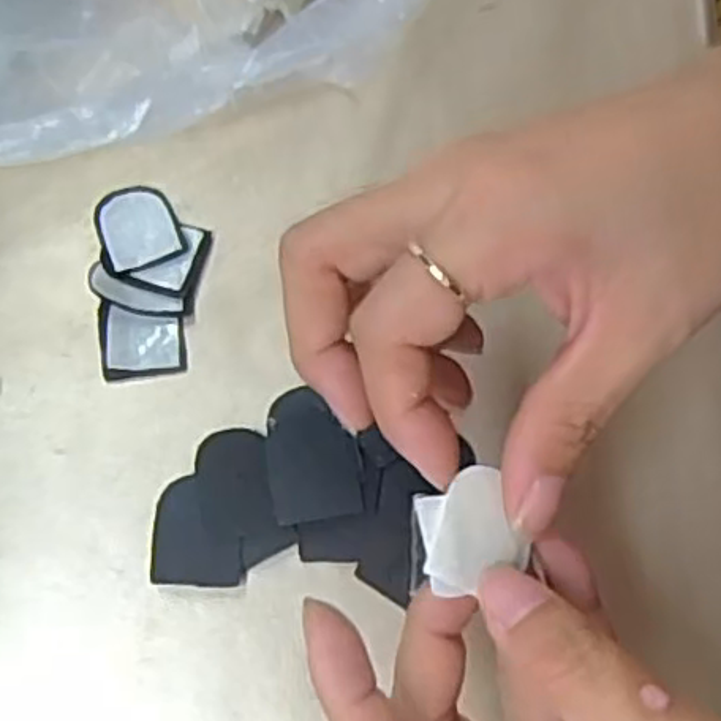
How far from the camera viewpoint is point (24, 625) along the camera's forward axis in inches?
11.34

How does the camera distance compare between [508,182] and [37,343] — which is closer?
[508,182]

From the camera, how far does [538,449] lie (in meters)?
0.225

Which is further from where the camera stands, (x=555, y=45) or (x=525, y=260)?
(x=555, y=45)

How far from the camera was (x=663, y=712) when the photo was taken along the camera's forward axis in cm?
19.5

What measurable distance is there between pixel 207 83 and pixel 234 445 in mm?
113

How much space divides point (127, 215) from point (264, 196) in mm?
49

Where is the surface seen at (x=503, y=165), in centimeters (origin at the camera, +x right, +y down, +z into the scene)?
(3.1, -4.3, 21.4)

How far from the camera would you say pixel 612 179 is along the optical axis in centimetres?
21.2

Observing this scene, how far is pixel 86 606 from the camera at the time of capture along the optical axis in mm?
289

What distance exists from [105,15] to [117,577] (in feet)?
0.613

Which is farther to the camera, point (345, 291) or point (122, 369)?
point (122, 369)

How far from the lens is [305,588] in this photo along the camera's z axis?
0.962 feet

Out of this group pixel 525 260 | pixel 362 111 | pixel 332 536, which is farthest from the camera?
pixel 362 111

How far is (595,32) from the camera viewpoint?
1.188 ft

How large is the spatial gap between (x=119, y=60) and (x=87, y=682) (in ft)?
0.669

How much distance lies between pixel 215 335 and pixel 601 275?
0.141m

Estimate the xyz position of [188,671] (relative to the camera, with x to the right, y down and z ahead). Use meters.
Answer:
(-0.052, 0.094, 0.286)

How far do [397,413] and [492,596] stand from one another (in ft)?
0.156

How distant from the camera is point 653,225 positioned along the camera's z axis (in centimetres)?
21.5

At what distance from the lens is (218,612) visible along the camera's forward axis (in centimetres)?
29.1

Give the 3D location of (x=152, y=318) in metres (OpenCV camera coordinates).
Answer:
(-0.069, -0.014, 0.312)

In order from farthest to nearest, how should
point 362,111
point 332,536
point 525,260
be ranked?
1. point 362,111
2. point 332,536
3. point 525,260
